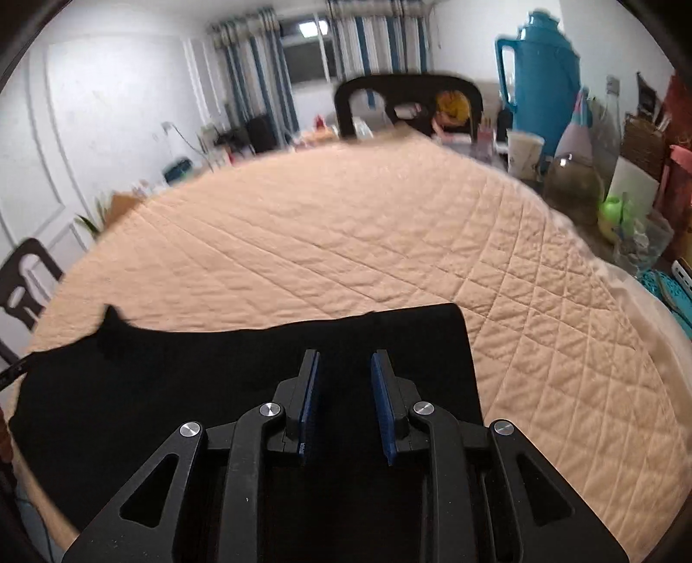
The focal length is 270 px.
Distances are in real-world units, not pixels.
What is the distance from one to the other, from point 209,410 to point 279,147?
429.0 centimetres

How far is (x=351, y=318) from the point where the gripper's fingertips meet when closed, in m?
0.044

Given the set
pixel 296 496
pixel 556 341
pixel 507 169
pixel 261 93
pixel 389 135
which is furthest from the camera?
pixel 261 93

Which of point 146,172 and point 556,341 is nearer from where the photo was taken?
point 556,341

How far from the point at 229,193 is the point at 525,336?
48.6cm

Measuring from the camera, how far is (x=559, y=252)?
0.192m

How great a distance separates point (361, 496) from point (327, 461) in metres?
0.025

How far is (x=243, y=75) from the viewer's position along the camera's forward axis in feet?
9.337

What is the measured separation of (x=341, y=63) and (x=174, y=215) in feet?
13.438

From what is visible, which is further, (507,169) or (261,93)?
(261,93)

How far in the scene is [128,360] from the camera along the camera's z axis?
0.550ft

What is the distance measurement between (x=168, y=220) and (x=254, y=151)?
3482 millimetres

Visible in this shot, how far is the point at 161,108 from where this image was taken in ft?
5.665

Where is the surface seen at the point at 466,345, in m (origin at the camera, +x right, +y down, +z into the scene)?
(0.073, 0.032, 0.144)

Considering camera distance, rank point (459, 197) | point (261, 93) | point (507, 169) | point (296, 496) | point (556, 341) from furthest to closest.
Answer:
point (261, 93)
point (507, 169)
point (459, 197)
point (556, 341)
point (296, 496)

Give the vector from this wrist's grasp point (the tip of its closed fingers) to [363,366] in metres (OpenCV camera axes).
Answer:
(0.010, 0.005, 0.014)

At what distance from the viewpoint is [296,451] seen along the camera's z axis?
0.066m

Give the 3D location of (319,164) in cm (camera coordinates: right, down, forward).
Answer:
(-4.4, -23.4, 45.5)

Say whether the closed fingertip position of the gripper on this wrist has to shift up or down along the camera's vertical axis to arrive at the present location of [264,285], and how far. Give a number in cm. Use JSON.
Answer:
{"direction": "up", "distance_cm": 4.1}

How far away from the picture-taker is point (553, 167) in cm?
27.0

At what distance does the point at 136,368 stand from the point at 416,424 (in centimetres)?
21.1

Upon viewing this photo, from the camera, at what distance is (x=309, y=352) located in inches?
4.58

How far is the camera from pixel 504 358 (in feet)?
0.488

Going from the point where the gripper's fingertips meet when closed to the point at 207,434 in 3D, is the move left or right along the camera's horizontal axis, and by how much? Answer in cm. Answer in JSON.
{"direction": "left", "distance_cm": 4.4}

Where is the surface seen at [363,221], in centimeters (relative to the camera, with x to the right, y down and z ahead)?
(2.2, -7.7, 28.8)

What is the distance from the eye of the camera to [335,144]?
1.827ft

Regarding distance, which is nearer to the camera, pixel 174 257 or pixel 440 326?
pixel 440 326
